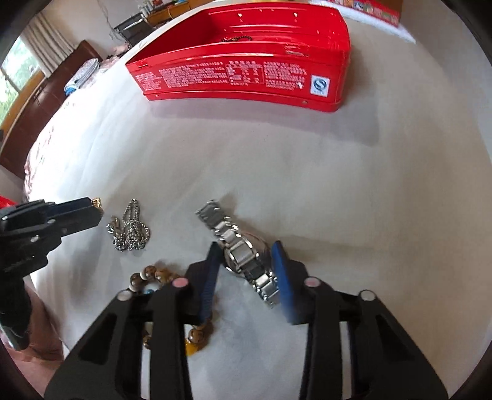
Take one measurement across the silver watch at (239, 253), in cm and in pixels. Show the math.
True size ≈ 2.8 cm
Opposite edges: (227, 268), (255, 236)
Size in the image = √((255 − 227)² + (268 − 236)²) = 43 px
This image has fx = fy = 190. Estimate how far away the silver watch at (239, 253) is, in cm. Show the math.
Depth = focal length × true size / size in the image = 190 × 2.8 / 43 = 12.4 cm
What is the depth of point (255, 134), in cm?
15.5
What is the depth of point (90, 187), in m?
0.17
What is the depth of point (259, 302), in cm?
11.1
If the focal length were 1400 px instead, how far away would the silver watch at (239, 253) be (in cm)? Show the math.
Depth = focal length × true size / size in the image = 1400 × 2.8 / 43 = 91.2 cm
